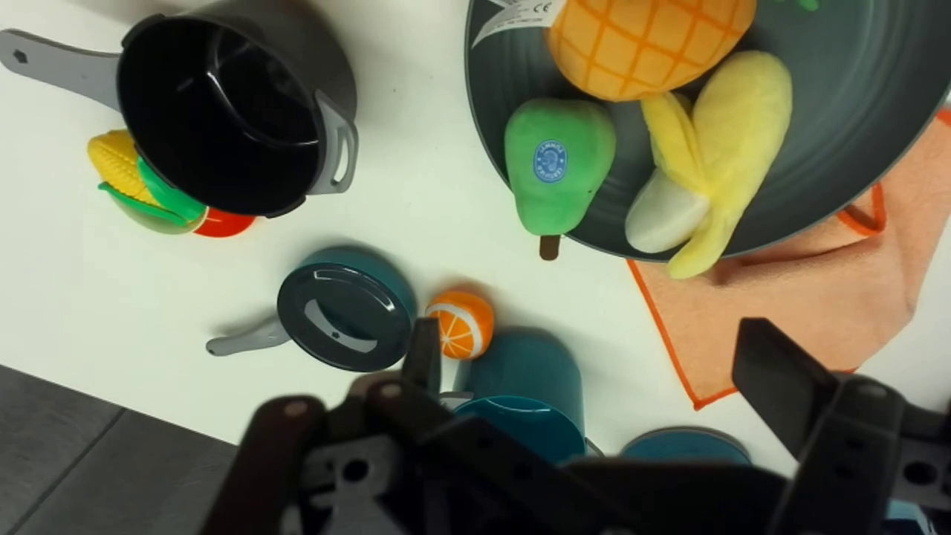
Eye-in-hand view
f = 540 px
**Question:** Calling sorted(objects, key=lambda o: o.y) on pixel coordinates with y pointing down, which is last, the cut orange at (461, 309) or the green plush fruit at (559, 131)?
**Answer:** the cut orange

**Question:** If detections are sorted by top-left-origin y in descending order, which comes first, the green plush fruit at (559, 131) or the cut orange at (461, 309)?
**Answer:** the cut orange

